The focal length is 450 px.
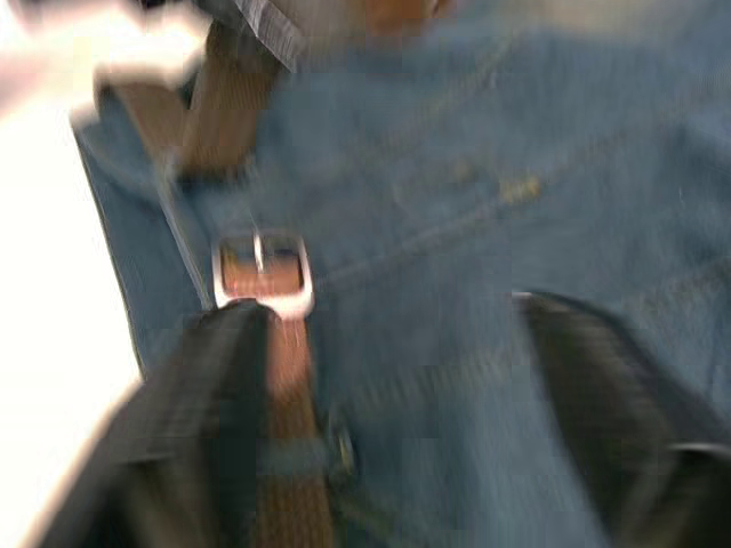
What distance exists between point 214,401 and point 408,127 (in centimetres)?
22.3

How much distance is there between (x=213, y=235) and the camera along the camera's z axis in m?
0.229

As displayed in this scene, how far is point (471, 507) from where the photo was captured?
16.2cm

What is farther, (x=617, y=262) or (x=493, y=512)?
(x=617, y=262)

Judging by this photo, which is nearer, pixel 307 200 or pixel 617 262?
pixel 617 262

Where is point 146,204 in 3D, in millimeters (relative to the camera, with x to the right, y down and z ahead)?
(-125, -37, 254)

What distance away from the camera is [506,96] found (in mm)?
256

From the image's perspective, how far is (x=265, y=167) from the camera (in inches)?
9.87

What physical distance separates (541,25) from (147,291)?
0.278 m

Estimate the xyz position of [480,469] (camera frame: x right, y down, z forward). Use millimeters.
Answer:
(43, 76, 168)

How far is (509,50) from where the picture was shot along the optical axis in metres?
0.269

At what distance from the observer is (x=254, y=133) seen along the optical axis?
24.6cm

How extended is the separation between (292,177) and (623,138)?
6.85 inches

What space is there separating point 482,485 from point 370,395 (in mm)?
54

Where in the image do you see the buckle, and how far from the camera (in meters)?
(262, 271), 0.198 meters

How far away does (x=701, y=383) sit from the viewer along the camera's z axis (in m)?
0.165

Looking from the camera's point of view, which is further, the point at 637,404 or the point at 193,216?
the point at 193,216

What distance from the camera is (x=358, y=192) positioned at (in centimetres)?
23.7
